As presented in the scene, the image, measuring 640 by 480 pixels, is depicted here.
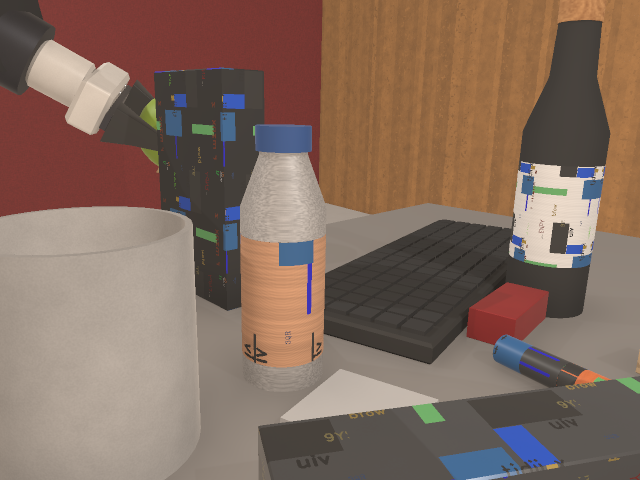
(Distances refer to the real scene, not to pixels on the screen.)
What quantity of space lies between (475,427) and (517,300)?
0.198 meters

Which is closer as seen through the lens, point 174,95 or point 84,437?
point 84,437

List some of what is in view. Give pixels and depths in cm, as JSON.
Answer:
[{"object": "bottle", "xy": [282, 263], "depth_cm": 27.2}, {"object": "battery", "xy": [540, 364], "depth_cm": 29.8}]

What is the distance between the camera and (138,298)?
196 millimetres

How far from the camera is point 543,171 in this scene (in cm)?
38.3

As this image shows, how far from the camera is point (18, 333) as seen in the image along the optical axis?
184 mm

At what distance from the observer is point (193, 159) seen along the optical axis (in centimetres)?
40.2

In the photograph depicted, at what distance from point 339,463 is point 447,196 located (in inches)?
131.83

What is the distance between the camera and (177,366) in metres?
0.219

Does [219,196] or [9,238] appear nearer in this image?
[9,238]

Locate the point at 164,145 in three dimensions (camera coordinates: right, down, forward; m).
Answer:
(-0.127, -0.077, 0.432)

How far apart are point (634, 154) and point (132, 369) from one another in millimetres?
2792

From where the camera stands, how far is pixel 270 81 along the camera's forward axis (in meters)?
4.016

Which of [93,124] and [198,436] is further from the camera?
[93,124]

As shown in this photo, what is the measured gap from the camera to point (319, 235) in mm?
280

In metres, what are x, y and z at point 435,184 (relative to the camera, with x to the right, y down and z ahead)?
(0.760, -0.365, 3.470)

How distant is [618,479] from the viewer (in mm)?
185

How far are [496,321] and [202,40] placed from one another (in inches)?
145.68
